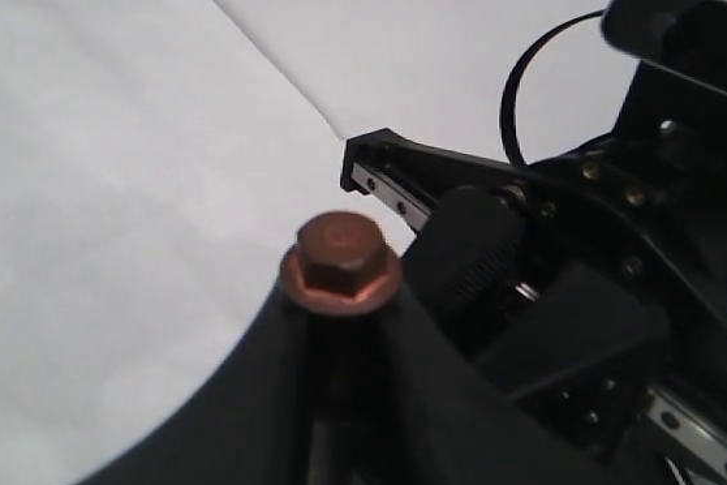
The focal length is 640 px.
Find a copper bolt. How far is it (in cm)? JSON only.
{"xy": [343, 271], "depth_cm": 9.4}
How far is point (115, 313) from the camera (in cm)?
43.0
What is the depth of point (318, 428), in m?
0.10
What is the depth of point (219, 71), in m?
0.72
